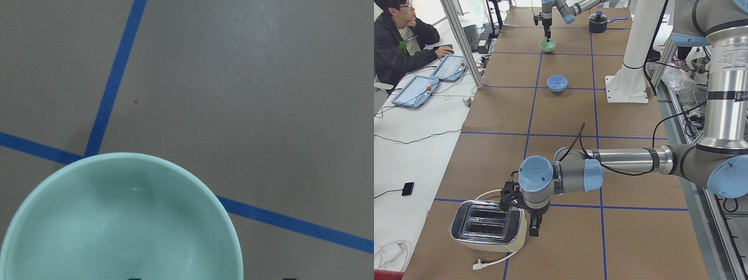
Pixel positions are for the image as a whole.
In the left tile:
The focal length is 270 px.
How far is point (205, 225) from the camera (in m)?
0.18
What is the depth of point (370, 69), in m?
0.21
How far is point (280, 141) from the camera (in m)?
0.21
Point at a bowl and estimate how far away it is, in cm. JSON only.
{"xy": [117, 228], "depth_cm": 19.4}
